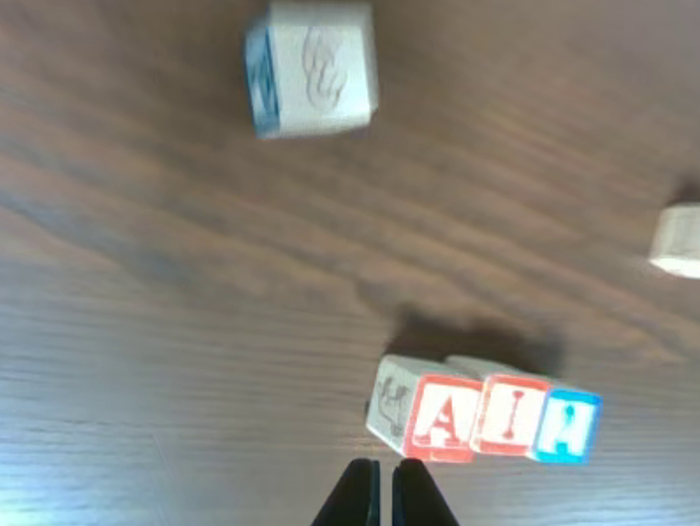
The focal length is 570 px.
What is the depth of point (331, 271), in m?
0.213
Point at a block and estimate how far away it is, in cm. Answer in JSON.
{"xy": [310, 41], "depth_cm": 16.8}
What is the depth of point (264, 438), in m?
0.209
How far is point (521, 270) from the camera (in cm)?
25.4
